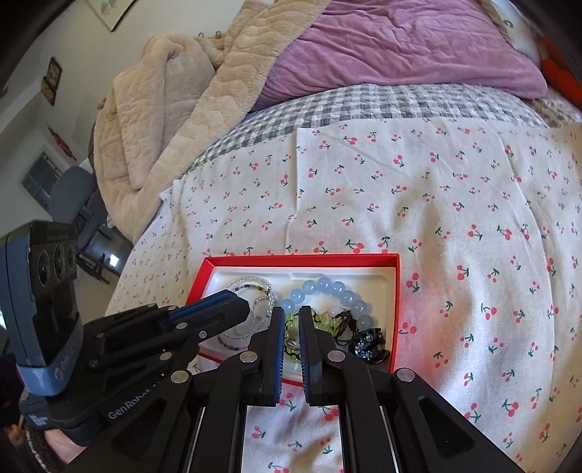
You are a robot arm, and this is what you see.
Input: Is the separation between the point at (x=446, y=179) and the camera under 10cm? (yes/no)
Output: No.
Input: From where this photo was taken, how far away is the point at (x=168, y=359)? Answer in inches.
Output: 3.4in.
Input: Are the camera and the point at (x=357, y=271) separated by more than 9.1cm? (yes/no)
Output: Yes.
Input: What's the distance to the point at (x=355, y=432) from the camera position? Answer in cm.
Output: 4.4cm.
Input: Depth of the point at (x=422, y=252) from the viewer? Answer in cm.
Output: 17.5cm.
